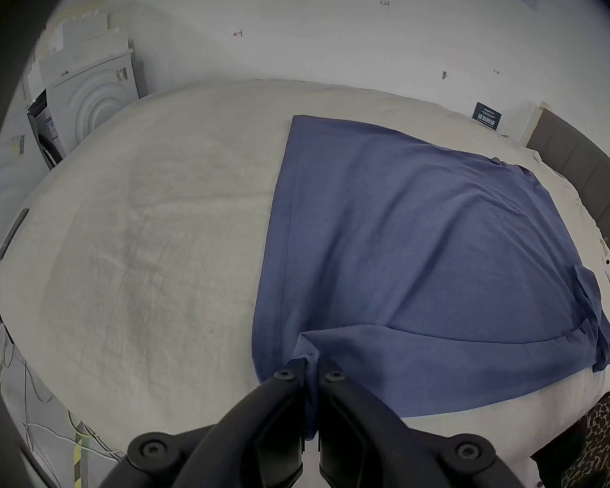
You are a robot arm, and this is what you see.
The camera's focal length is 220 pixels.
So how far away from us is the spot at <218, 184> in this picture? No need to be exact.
Maybe 25 centimeters.

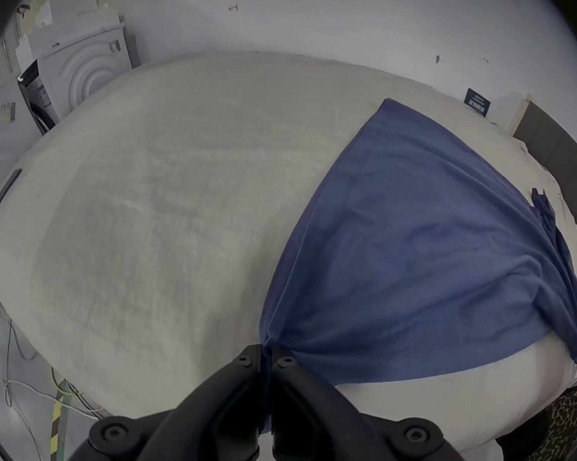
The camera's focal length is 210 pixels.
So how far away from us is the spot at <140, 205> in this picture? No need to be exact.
Maybe 16 centimeters.

